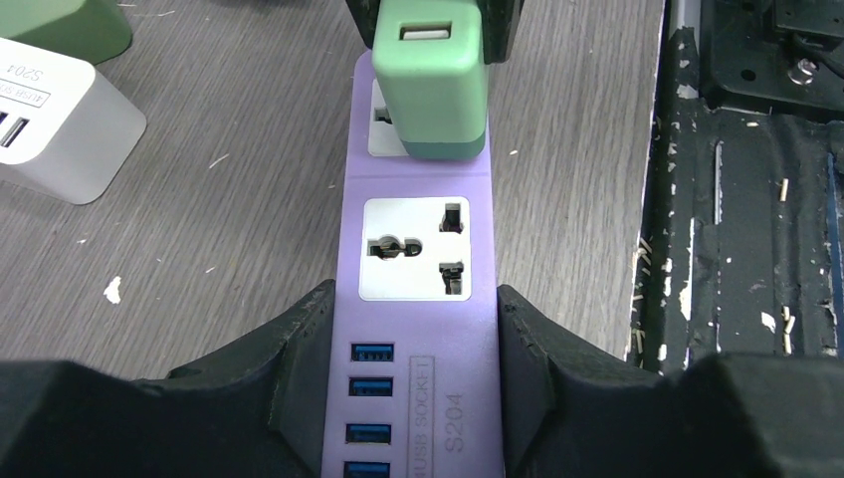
Which side of the green plug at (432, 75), right or left from the camera's view, can a gripper come in from sideways with no risk of bumping the white adapter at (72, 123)?
A. left
B. right

B.

Would the white adapter mostly fit inside a crop of the image's left half?
A. yes
B. no

A.

First claim: the green plug is nearer the camera than the white adapter. Second claim: the white adapter is nearer the camera than the green plug. Which is false, the first claim or the second claim?
A. the first claim
B. the second claim

B.

Suppose we store range-from-camera for the green plug and the white adapter. Which gets the maximum of the two ranges, the green plug or the white adapter?
A. the green plug
B. the white adapter

B.

